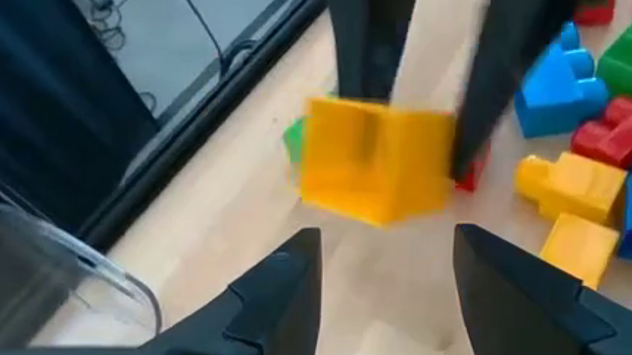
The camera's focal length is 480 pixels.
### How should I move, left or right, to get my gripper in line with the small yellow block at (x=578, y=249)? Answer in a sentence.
The small yellow block at (x=578, y=249) lies to the gripper's right.

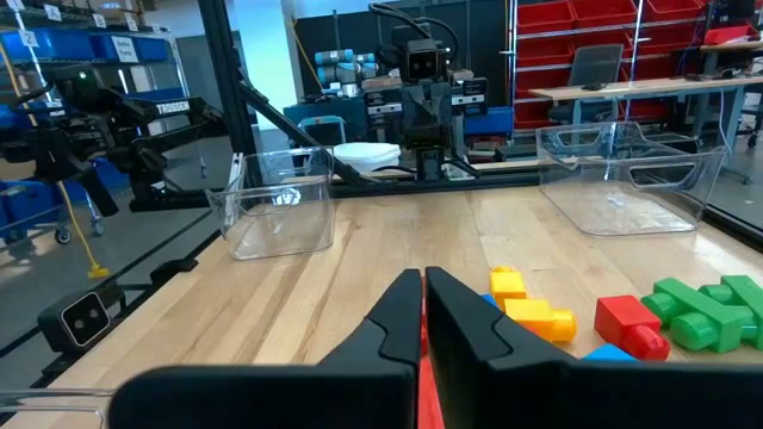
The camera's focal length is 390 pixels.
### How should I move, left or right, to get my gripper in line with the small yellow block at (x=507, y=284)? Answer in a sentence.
The small yellow block at (x=507, y=284) lies to the gripper's right.

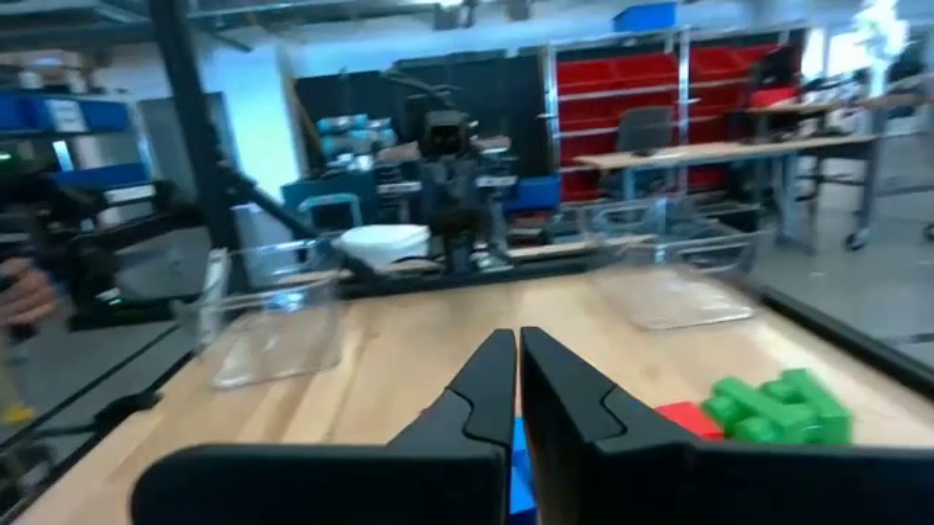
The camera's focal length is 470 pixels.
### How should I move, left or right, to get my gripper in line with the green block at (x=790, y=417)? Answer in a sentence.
The green block at (x=790, y=417) lies to the gripper's right.

